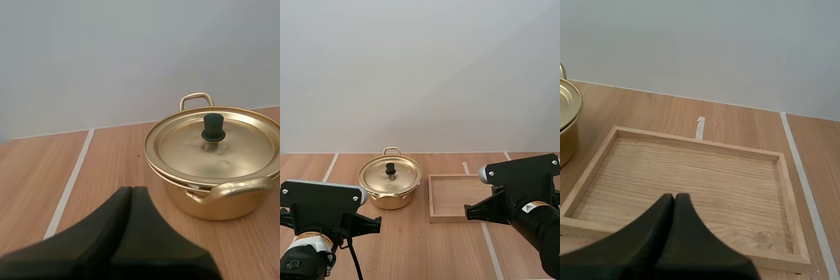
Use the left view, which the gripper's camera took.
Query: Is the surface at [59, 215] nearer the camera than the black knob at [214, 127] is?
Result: No.
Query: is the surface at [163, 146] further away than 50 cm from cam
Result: No.
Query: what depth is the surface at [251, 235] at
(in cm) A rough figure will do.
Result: 23 cm.
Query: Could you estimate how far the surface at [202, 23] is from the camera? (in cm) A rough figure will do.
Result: 38 cm.
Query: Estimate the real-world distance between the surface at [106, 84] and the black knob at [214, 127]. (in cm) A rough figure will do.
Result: 26 cm.
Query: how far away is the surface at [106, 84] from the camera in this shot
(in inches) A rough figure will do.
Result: 18 in.
